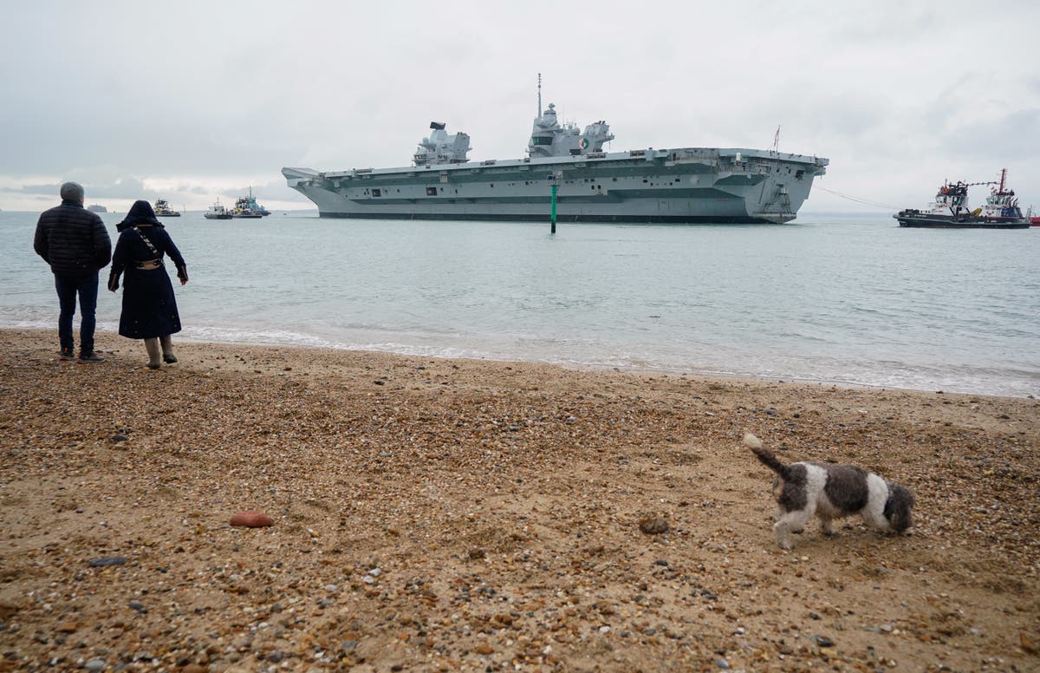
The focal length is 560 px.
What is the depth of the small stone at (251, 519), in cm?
318.9
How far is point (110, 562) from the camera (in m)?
2.709
